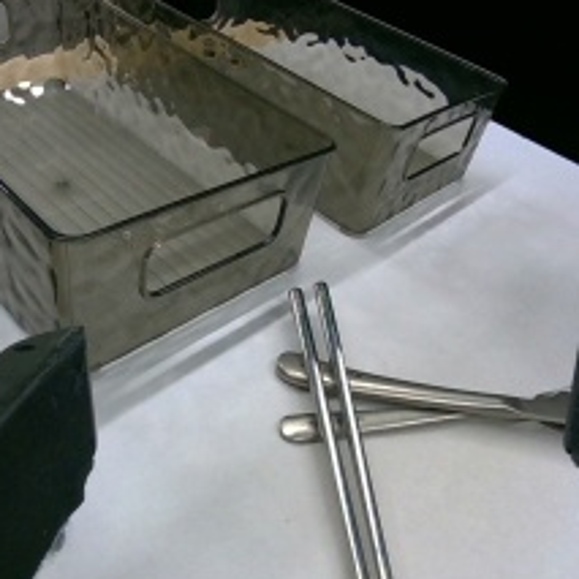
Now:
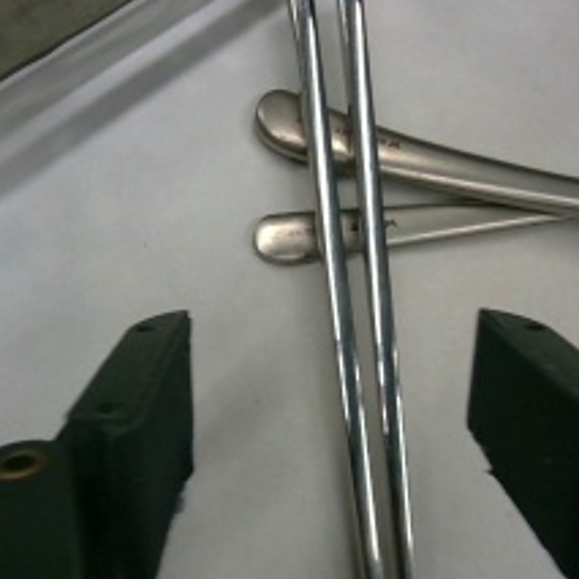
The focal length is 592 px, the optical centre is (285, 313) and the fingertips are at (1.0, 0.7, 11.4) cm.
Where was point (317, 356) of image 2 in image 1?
[322, 494]
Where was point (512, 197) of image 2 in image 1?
[434, 403]
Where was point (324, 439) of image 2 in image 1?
[334, 544]
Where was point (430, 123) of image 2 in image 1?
[379, 367]
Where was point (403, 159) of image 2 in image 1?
[365, 384]
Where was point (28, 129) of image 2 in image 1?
[150, 372]
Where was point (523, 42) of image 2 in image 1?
[429, 327]
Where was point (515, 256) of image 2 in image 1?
[442, 440]
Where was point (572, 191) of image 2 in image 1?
[470, 399]
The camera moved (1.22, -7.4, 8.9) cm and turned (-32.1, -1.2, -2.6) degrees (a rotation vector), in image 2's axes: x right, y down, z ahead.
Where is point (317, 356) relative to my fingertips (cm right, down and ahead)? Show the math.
Same point in image 1: (322, 494)
Lens distortion: small
With the camera's turn undone = (322, 494) rotated by (32.1, 1.2, 2.6) degrees = (334, 155)
Shift in y = 155 - 356 = -201 px
Pixels from centre = 155 - 313 = -158 px
Depth = (focal length · move down - pixels from centre · move ahead) / shift = (592 · (-7.4) - (-158) · 8.9) / (-201) = (-4380.8 - (-1406.2)) / (-201) = -2974.6 / (-201) = 14.8 cm
Right of the camera = (x - centre x) · depth / focal length = (317 - 285) · 14.8 / 592 = 0.8 cm
Down from the camera = (y - centre y) · depth / focal length = (356 - 313) · 14.8 / 592 = 1.1 cm
From the fingertips = (right, down, depth) - fingertips = (0.8, 1.1, 14.8) - (1.0, 0.7, 11.4) = (-0.2, 0.4, 3.4) cm
Between the fingers? no
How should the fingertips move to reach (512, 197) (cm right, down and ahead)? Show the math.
Same point in image 1: (434, 403)
Lens distortion: small
With the camera's turn undone = (434, 403) rotated by (32.1, 1.2, 2.6) degrees = (463, 64)
Shift in y = 64 - 197 = -133 px
Pixels from centre = 64 - 313 = -249 px
Depth = (focal length · move down - pixels from centre · move ahead) / shift = (592 · (-7.4) - (-249) · 8.9) / (-133) = (-4380.8 - (-2216.1)) / (-133) = -2164.7 / (-133) = 16.3 cm
Right of the camera = (x - centre x) · depth / focal length = (512 - 285) · 16.3 / 592 = 6.3 cm
Down from the camera = (y - centre y) · depth / focal length = (197 - 313) · 16.3 / 592 = -3.2 cm
From the fingertips = (right, down, depth) - fingertips = (6.3, -3.2, 16.3) - (1.0, 0.7, 11.4) = (5.3, -3.9, 4.9) cm
Between the fingers? no
